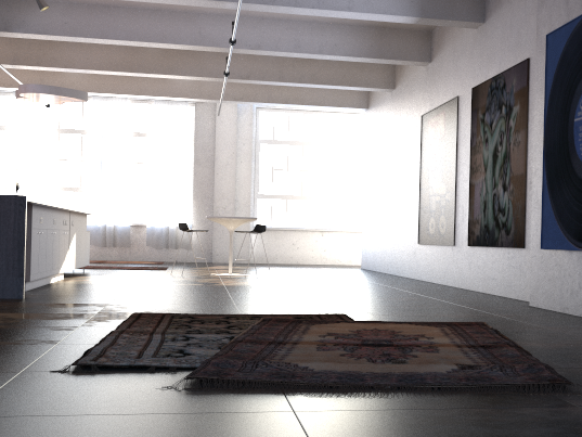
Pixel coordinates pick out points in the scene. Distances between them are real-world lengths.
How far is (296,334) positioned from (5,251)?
168 inches

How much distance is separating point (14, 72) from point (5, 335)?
1505cm

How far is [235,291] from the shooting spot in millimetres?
11280

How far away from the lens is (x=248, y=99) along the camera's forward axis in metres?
20.6

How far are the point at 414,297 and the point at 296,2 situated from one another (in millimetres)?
4013

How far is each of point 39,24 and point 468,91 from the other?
20.7ft

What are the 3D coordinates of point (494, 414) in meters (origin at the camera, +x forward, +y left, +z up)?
(3.42, -0.74, -0.72)

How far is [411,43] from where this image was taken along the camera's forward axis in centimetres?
1510

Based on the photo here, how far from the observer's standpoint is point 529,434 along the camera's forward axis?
3.07m

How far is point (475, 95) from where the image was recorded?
1253 cm

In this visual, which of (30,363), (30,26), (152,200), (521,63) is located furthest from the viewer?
(152,200)

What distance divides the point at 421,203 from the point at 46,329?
32.1 feet

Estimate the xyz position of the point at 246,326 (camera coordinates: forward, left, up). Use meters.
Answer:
(6.58, 0.29, -0.73)

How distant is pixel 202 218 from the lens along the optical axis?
76.1ft

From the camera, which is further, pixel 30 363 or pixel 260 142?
pixel 260 142

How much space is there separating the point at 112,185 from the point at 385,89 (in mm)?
7765

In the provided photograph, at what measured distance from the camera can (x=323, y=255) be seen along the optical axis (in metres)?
23.6

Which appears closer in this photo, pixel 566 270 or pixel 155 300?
pixel 566 270

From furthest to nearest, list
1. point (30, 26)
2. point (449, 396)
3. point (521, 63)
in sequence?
point (30, 26), point (521, 63), point (449, 396)

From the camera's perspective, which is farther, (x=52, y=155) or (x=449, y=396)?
(x=52, y=155)

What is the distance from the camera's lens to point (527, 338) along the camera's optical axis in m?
6.18

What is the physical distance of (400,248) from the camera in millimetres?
17037

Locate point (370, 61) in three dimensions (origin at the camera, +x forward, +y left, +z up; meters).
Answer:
(15.28, -1.25, 2.50)
